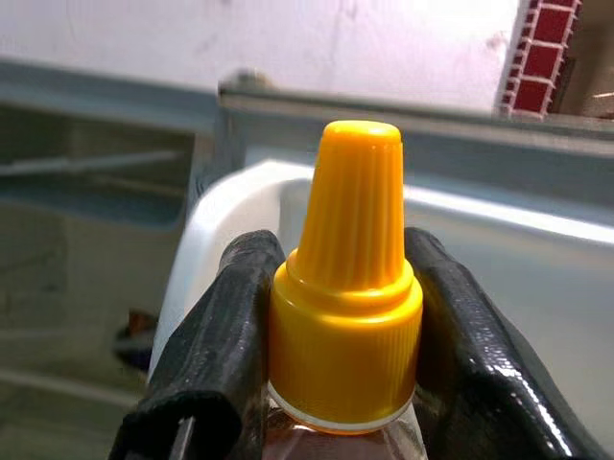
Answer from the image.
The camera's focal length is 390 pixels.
camera range to the ribbed yellow cap seen at (347, 288) (inches) = 2.5
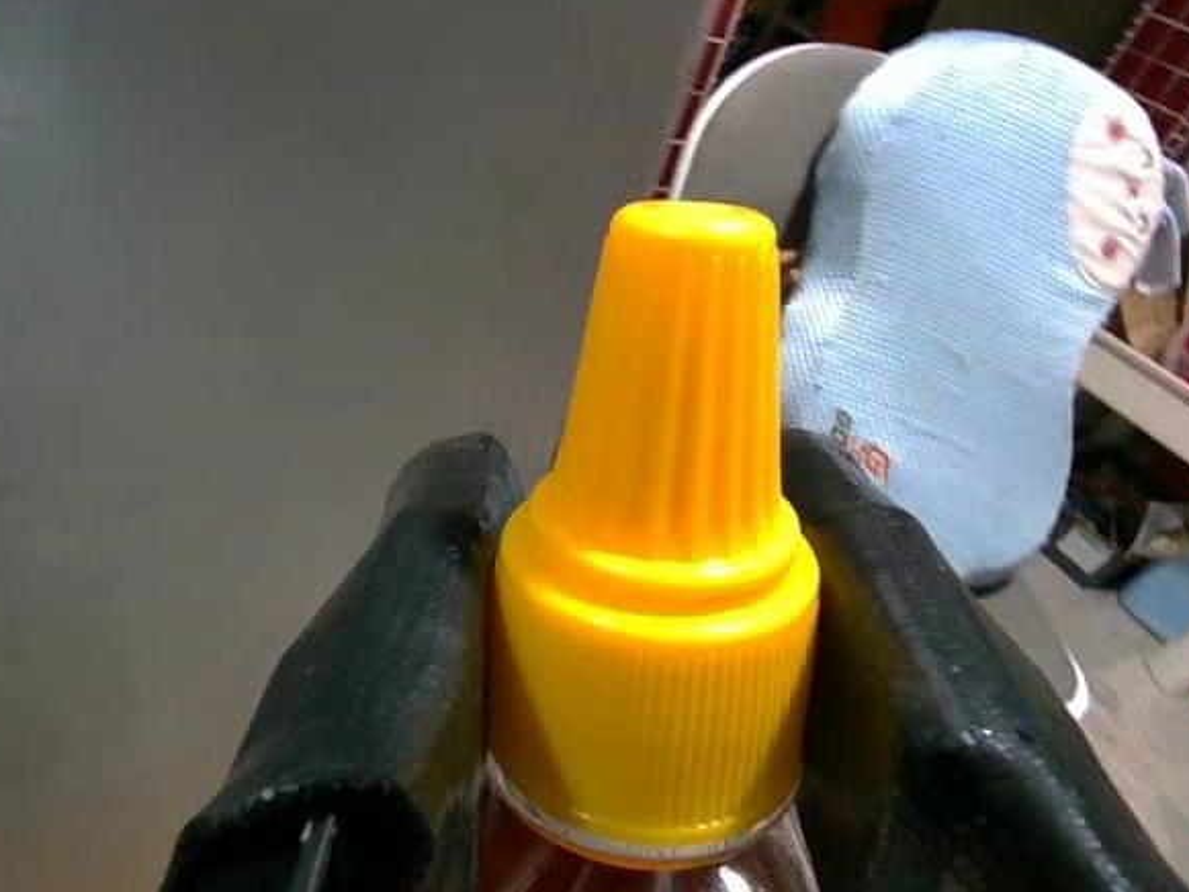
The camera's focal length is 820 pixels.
camera range to the yellow cap seen at (659, 559) (inches) = 2.5
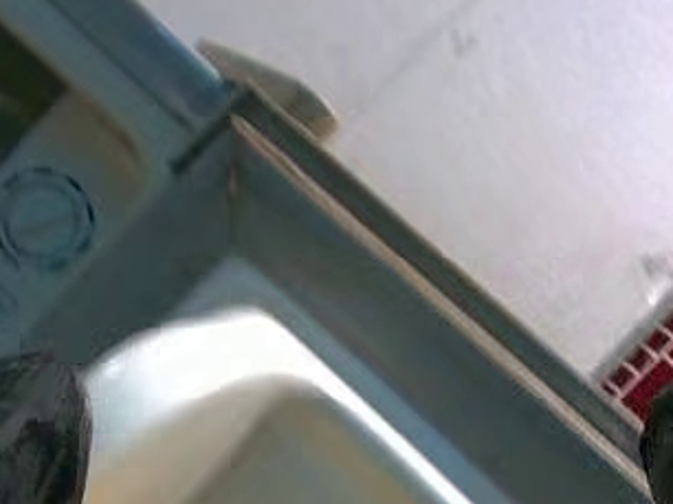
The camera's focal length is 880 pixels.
camera range to the thermostat dial seen at (42, 221) (inches) = 14.0
